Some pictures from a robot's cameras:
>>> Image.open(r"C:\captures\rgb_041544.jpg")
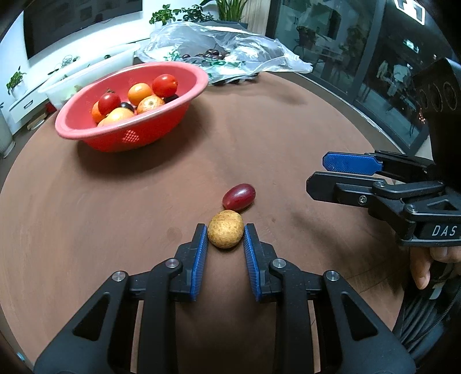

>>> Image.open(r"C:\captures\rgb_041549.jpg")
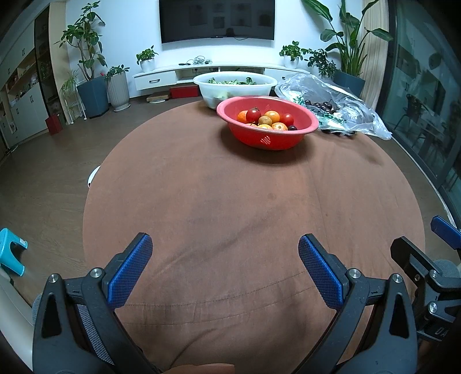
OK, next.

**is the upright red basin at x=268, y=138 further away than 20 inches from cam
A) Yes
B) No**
B) No

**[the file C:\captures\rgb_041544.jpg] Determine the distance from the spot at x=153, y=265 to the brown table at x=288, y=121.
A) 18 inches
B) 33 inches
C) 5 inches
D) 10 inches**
D) 10 inches

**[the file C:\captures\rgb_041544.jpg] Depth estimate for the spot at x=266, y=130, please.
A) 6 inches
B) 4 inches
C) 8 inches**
C) 8 inches

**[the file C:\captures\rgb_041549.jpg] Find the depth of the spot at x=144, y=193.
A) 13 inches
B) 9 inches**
B) 9 inches

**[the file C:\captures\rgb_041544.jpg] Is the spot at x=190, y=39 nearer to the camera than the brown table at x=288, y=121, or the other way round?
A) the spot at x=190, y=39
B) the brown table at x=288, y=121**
B) the brown table at x=288, y=121

